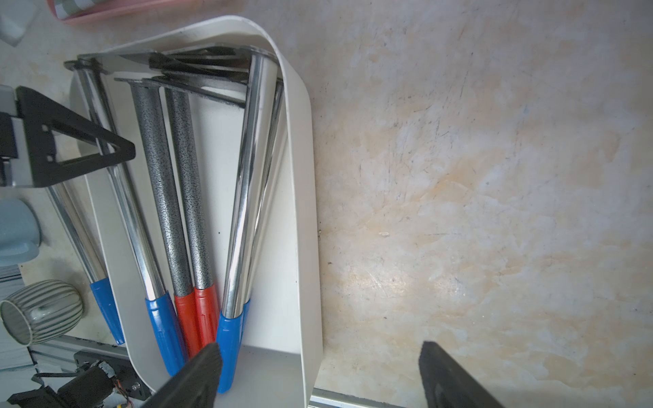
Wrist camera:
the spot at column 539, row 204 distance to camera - 19.4 centimetres
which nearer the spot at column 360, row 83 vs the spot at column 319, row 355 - The spot at column 360, row 83
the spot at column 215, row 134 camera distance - 27.8 centimetres
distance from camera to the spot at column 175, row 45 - 19.5 centimetres
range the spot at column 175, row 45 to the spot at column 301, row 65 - 11.1 centimetres
